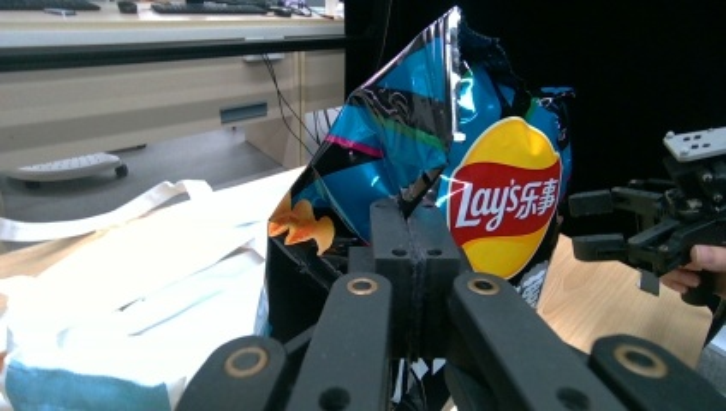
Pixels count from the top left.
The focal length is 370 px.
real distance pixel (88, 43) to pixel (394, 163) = 134.2 centimetres.
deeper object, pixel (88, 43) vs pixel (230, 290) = Pixel (88, 43).
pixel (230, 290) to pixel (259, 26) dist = 122.9 centimetres.
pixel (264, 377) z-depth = 5.3 centimetres.
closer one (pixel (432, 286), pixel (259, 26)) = Pixel (432, 286).
